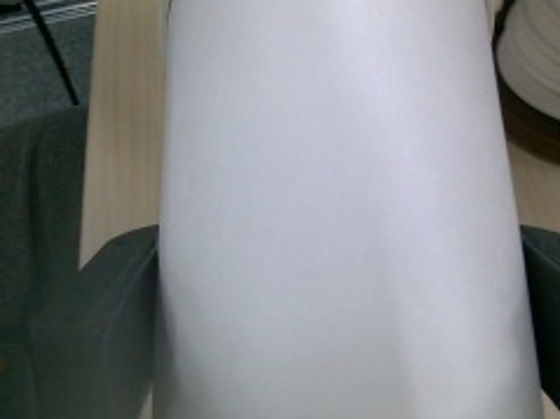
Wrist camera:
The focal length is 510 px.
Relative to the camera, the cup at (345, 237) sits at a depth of 6.9 cm.
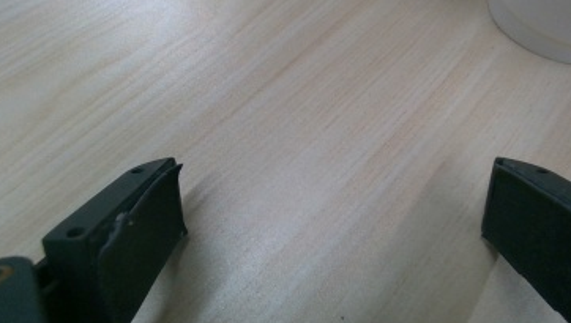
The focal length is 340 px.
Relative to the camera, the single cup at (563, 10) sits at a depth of 11.3 cm.
